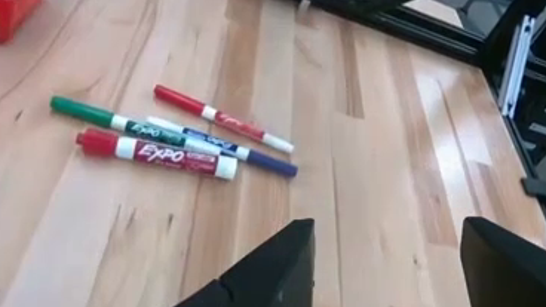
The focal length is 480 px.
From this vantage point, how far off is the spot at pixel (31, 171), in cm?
It's 37.1 cm away.
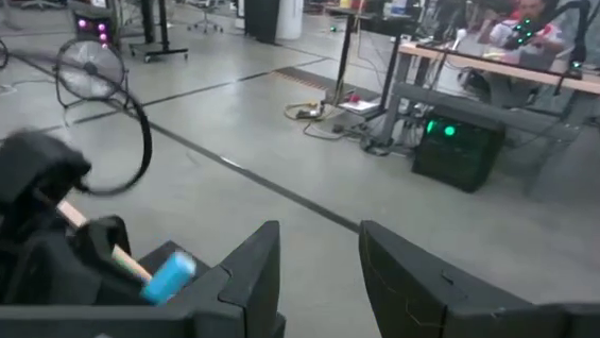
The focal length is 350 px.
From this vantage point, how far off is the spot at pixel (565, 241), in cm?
It's 209.1 cm away.
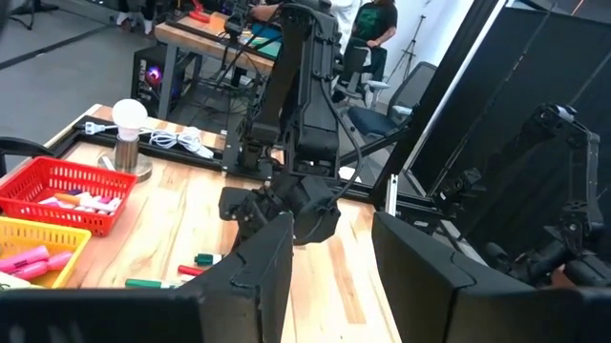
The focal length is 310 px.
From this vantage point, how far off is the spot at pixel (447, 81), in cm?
It's 68.1 cm away.
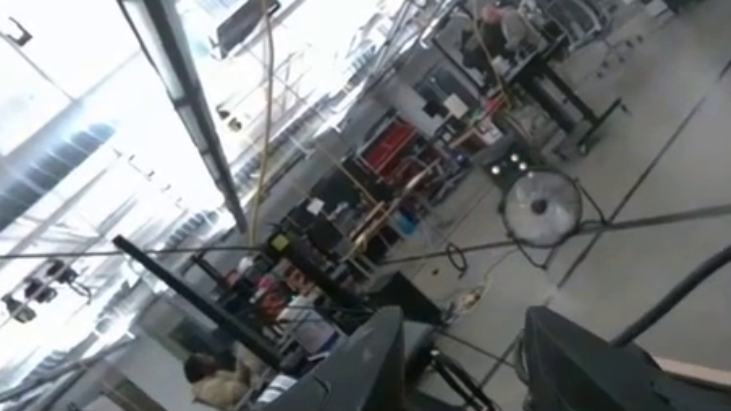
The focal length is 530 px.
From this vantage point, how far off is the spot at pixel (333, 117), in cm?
It's 457.1 cm away.
